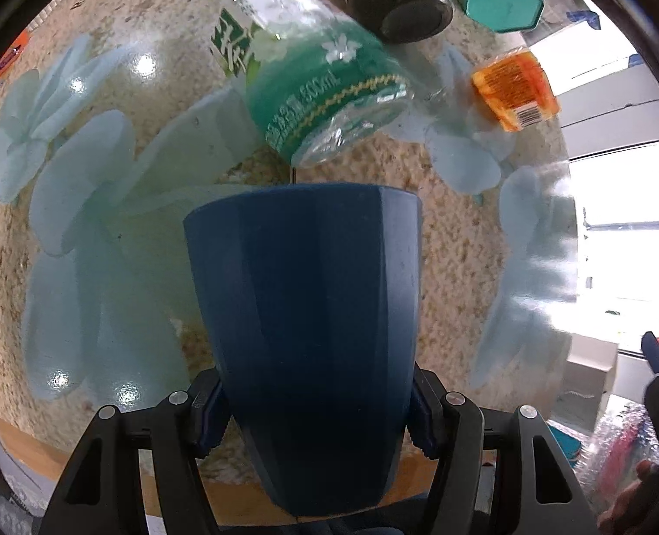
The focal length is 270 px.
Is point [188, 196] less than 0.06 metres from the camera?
Nope.

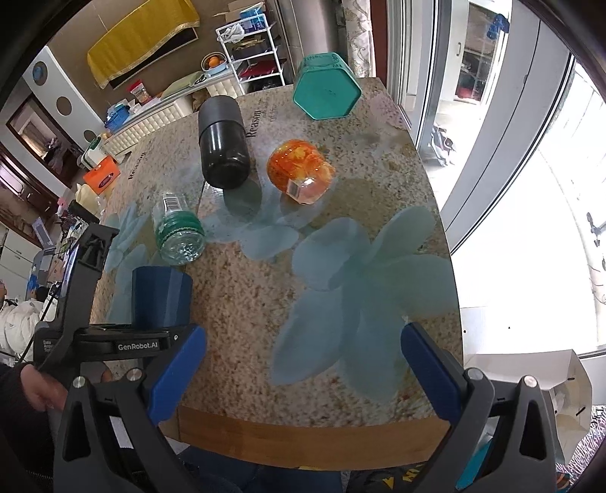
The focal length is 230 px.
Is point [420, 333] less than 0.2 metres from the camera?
Yep.

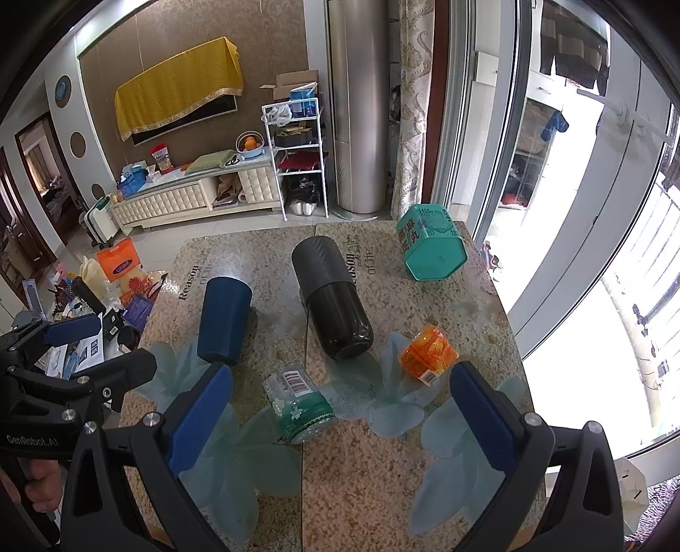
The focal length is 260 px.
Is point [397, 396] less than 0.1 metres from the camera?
Nope.

